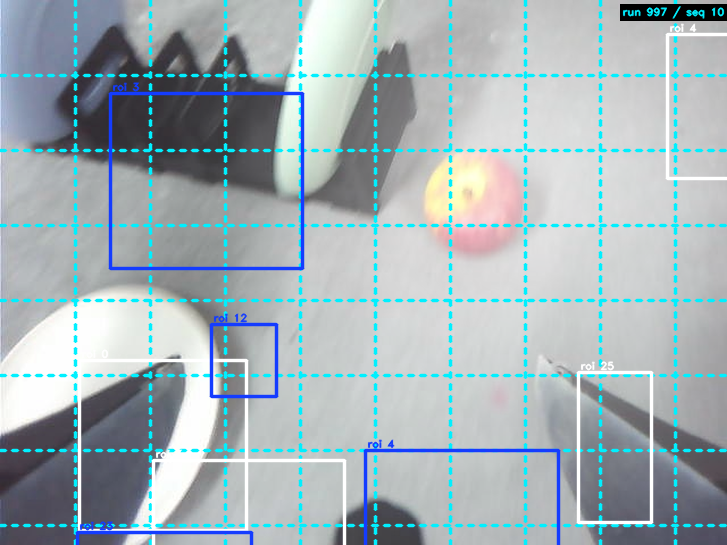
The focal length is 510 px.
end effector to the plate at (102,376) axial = 0.241 metres
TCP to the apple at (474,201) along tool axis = 0.228 metres
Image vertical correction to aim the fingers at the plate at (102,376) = down
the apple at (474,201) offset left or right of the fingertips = right 0.070 metres
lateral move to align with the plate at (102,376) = left 0.217 metres
